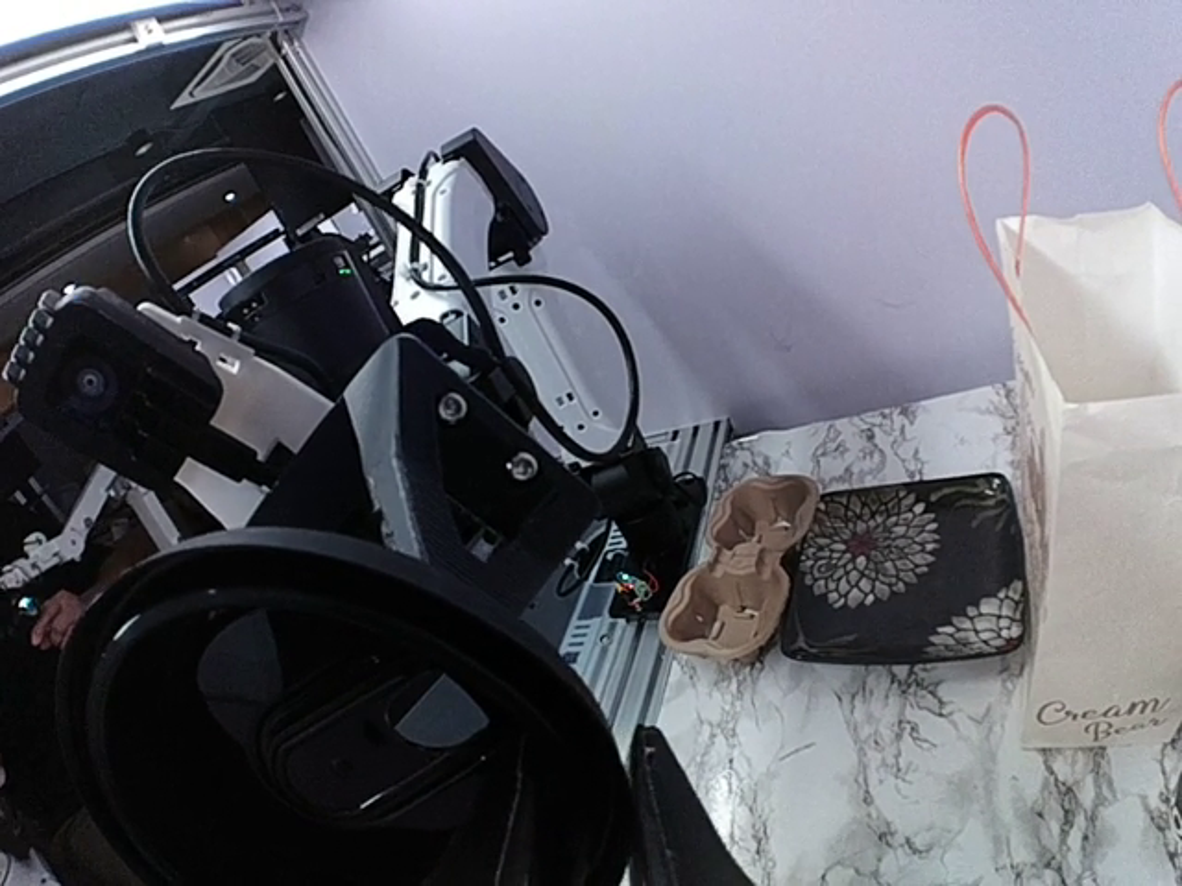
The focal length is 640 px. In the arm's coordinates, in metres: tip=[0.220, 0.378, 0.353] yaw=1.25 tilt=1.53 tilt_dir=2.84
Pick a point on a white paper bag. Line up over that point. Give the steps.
White paper bag: at (1097, 290)
Where the gripper would land: (582, 760)
Offset right in the image ≈ 0.319 m
Offset up in the image ≈ 0.258 m
Image right, in the arm's axes = (cos(yaw), sin(yaw)) = (cos(1.25), sin(1.25)) = (0.315, 0.949)
Image up, in the arm's axes = (-sin(yaw), cos(yaw)) = (-0.949, 0.315)
Move = offset right × image right + offset up × image up = 0.319 × (0.315, 0.949) + 0.258 × (-0.949, 0.315) = (-0.144, 0.384) m
New position = tip + move = (0.220, 0.378) + (-0.144, 0.384) = (0.076, 0.762) m
Length of the move = √((-0.144)² + 0.384²) = 0.410 m
Lined up already (within 0.02 m)? 0.410 ≥ 0.02, so no
